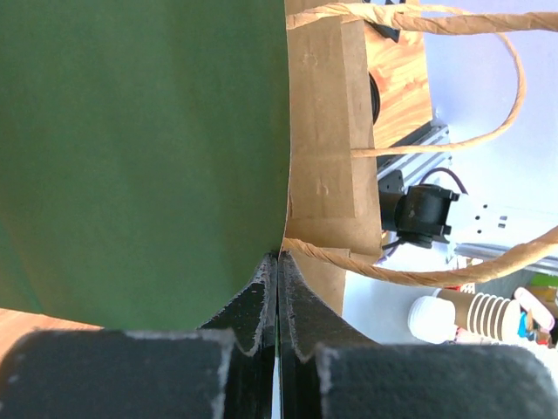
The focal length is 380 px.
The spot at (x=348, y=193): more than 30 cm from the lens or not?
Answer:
No.
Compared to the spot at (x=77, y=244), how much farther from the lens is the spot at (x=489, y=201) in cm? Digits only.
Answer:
60.3
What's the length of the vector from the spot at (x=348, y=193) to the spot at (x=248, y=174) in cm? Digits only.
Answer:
9.2
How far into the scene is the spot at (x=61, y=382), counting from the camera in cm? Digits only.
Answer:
3.1
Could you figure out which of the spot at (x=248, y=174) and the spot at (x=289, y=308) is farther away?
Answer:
spot at (x=248, y=174)
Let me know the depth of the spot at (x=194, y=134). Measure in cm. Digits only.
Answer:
14.4
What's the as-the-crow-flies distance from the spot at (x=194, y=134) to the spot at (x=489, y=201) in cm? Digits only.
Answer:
82.4
